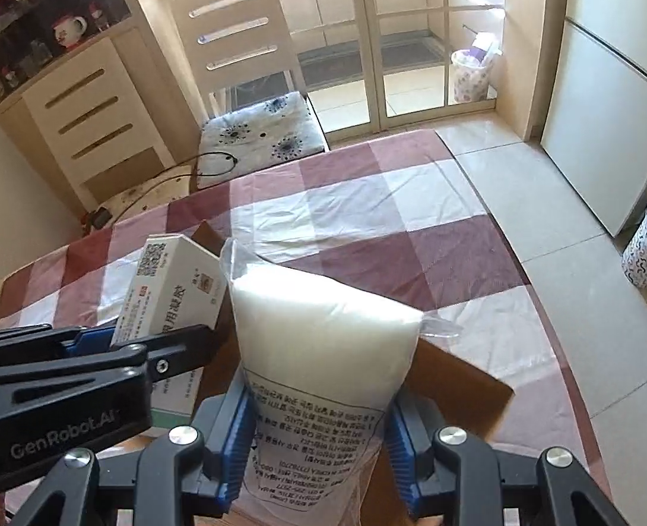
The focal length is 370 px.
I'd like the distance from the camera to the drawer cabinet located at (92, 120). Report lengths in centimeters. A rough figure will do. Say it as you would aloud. ninety centimetres
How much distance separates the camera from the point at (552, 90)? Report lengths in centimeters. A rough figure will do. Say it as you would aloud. one hundred eighteen centimetres
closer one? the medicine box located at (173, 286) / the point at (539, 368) the medicine box located at (173, 286)
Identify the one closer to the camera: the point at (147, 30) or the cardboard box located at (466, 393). the cardboard box located at (466, 393)
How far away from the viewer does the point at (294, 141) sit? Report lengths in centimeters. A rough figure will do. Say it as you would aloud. one hundred one centimetres
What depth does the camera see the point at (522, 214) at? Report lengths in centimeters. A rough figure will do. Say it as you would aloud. one hundred twenty-six centimetres
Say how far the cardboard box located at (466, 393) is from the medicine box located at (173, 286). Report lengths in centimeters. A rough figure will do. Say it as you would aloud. fifteen centimetres
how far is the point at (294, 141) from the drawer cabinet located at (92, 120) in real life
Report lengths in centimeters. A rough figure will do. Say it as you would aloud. sixty-five centimetres
